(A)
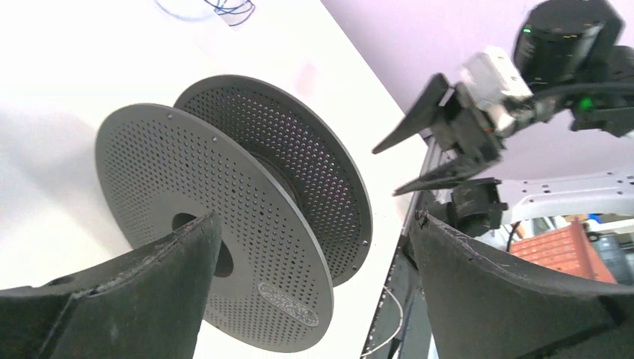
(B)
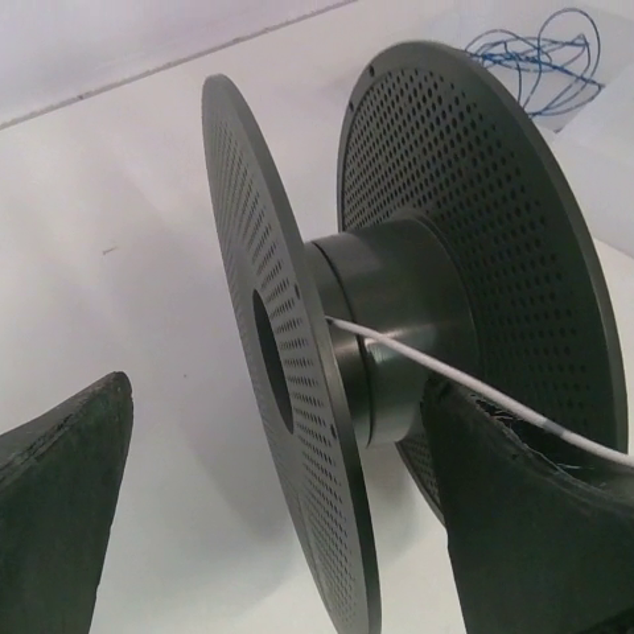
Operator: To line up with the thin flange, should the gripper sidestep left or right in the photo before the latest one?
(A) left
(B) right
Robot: A
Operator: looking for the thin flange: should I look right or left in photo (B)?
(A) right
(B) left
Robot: A
